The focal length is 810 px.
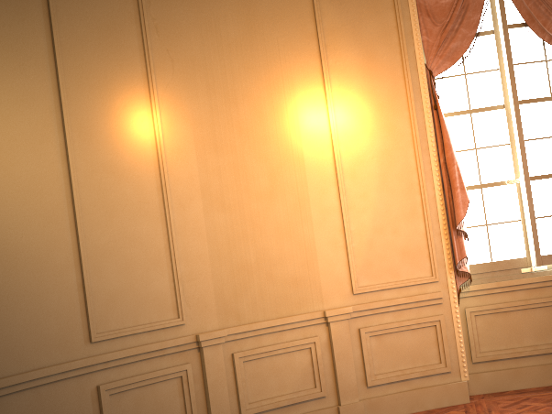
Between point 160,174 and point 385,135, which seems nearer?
point 160,174

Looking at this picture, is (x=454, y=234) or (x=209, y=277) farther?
(x=454, y=234)

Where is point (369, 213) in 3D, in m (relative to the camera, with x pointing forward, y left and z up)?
(6.24, -0.72, -0.05)

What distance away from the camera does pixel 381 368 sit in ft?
20.2

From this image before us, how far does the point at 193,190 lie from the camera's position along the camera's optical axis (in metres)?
5.74

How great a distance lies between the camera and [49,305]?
4.92 metres

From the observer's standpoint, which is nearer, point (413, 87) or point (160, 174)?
point (160, 174)

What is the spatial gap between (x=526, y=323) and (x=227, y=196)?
2.63m

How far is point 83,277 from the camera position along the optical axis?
5.11 metres

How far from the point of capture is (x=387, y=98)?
6336mm

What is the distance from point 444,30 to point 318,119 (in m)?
1.24

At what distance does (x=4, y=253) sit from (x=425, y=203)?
310cm

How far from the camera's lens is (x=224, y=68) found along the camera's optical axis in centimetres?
599

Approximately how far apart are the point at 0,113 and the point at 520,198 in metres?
3.89

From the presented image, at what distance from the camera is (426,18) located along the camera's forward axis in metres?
6.39

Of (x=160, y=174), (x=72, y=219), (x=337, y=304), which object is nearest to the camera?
(x=72, y=219)

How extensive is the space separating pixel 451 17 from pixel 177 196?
2.57 m

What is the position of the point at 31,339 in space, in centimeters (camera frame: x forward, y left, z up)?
(479, 137, -75)

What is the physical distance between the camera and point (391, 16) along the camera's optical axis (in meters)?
6.38

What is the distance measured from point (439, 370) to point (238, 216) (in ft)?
6.43

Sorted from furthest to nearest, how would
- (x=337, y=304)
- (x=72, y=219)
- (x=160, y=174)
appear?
(x=337, y=304), (x=160, y=174), (x=72, y=219)

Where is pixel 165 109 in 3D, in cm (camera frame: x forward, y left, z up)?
(571, 75, 67)

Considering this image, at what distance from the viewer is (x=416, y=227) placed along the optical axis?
628 cm
